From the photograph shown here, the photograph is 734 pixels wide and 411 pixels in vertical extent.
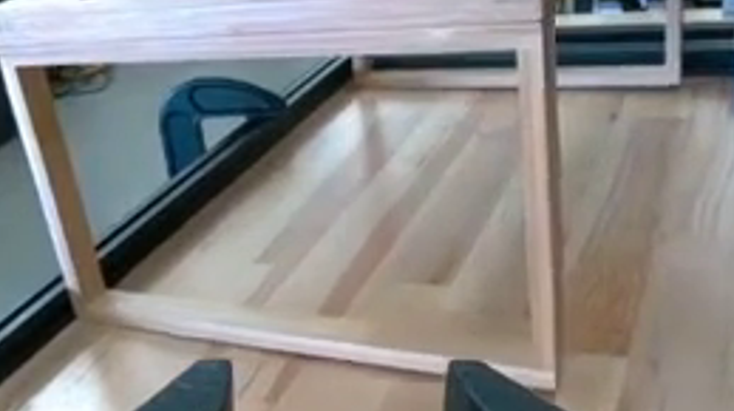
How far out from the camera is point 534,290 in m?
0.372

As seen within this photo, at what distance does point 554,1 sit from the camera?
331 millimetres

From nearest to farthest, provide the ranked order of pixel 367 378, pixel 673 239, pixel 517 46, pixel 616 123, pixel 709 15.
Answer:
pixel 517 46, pixel 367 378, pixel 673 239, pixel 616 123, pixel 709 15

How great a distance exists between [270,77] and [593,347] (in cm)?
43.8

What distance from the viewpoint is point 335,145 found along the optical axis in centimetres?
67.2

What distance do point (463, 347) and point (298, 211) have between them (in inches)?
7.68

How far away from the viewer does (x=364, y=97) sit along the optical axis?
758 mm

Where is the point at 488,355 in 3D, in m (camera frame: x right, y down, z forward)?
(0.051, 0.064, 0.398)

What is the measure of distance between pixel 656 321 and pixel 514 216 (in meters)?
0.129

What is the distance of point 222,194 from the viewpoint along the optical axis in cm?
61.2

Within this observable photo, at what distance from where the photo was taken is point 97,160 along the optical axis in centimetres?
319.5

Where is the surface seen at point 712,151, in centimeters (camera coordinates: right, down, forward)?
(20.8, -3.2, 58.5)

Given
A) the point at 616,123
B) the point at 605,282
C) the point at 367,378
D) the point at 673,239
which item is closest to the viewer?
the point at 367,378

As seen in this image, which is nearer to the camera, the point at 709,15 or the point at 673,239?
the point at 673,239

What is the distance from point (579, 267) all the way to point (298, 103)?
1.052 ft

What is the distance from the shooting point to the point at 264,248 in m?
0.532

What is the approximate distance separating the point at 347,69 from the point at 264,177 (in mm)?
214

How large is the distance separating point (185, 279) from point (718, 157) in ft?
1.068

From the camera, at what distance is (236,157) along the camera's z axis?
644mm

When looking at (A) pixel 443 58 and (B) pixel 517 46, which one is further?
(A) pixel 443 58

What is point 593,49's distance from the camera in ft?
2.457

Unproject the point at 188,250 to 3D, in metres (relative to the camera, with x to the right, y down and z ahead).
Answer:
(-0.107, 0.027, 0.538)

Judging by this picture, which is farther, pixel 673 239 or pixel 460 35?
pixel 673 239
